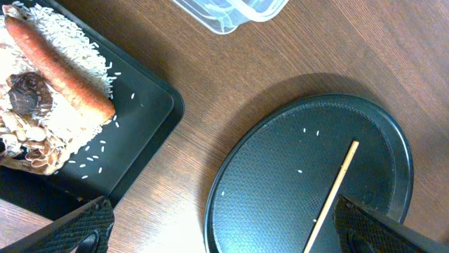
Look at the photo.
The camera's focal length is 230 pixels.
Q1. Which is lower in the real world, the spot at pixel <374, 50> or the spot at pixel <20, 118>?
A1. The spot at pixel <374, 50>

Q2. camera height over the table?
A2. About 289 mm

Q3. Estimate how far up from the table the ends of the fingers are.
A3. About 206 mm

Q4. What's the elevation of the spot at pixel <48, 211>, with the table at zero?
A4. About 35 mm

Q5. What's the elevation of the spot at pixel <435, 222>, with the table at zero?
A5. About 0 mm

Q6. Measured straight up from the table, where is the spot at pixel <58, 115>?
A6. About 18 mm

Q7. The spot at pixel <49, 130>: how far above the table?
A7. About 17 mm

